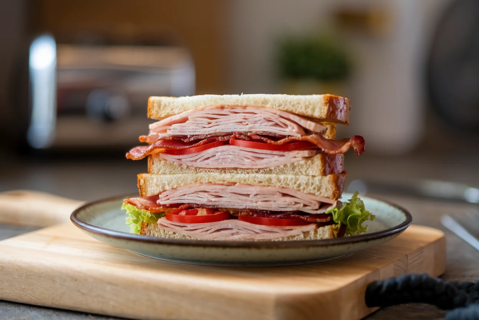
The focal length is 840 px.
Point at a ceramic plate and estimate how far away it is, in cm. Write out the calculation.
Pixel: (238, 251)
Endpoints: (73, 222), (399, 234)
Size in the image = sqrt((399 - 73)^2 + (234 - 222)^2) = 326 px
Actual size: about 18.1 cm
Distance = focal length * actual size / size in the image = 840 * 18.1 / 326 = 46.6 cm
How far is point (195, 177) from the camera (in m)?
0.546
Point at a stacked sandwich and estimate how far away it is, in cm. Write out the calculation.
Pixel: (246, 169)
Endpoints: (128, 158), (363, 150)
Size in the image = sqrt((363 - 128)^2 + (158 - 150)^2) = 235 px
Actual size: about 15.0 cm
Distance = focal length * actual size / size in the image = 840 * 15.0 / 235 = 53.6 cm
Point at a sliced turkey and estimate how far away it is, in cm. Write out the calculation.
Pixel: (247, 198)
Endpoints: (161, 194), (334, 202)
Size in the image = sqrt((334 - 161)^2 + (202 - 194)^2) = 173 px
Actual size: about 11.0 cm
Distance = focal length * actual size / size in the image = 840 * 11.0 / 173 = 53.4 cm
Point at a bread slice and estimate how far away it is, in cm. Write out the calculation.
Pixel: (283, 181)
Endpoints: (138, 181), (343, 182)
Size in the image = sqrt((343 - 138)^2 + (182 - 181)^2) = 205 px
Actual size: about 13.0 cm
Distance = focal length * actual size / size in the image = 840 * 13.0 / 205 = 53.3 cm
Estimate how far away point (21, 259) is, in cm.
49.5
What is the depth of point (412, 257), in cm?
51.9
